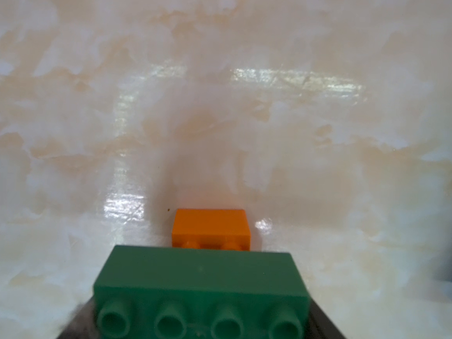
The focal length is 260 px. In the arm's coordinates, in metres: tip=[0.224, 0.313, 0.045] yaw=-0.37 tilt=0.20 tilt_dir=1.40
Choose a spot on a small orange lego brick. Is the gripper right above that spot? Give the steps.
Small orange lego brick: pixel (208, 228)
Where the gripper would land: (196, 307)
Offset right in the picture ≈ 0.004 m
Offset up in the picture ≈ 0.020 m
Picture right, in the arm's axes = (cos(yaw), sin(yaw)) = (cos(-0.37), sin(-0.37)) = (0.932, -0.362)
Picture up, in the arm's axes = (-sin(yaw), cos(yaw)) = (0.362, 0.932)
Move = offset right × picture right + offset up × picture up = 0.004 × (0.932, -0.362) + 0.020 × (0.362, 0.932) = (0.011, 0.017) m
Target = tip + move = (0.224, 0.313) + (0.011, 0.017) = (0.235, 0.330) m
Distance to move = √(0.011² + 0.017²) = 0.02025 m
Lined up (within 0.02 m)? 0.02025 ≥ 0.02, so no
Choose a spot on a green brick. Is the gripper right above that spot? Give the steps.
Green brick: pixel (198, 311)
Where the gripper would land: (196, 307)
Offset right in the picture ≈ 0.001 m
Offset up in the picture ≈ 0.019 m
Picture right, in the arm's axes = (cos(yaw), sin(yaw)) = (cos(-0.37), sin(-0.37)) = (0.932, -0.362)
Picture up, in the arm's axes = (-sin(yaw), cos(yaw)) = (0.362, 0.932)
Move = offset right × picture right + offset up × picture up = 0.001 × (0.932, -0.362) + 0.019 × (0.362, 0.932) = (0.008, 0.017) m
Target = tip + move = (0.224, 0.313) + (0.008, 0.017) = (0.232, 0.330) m
Distance to move = √(0.008² + 0.017²) = 0.019 m
Lined up (within 0.02 m)? 0.019 < 0.02, so yes
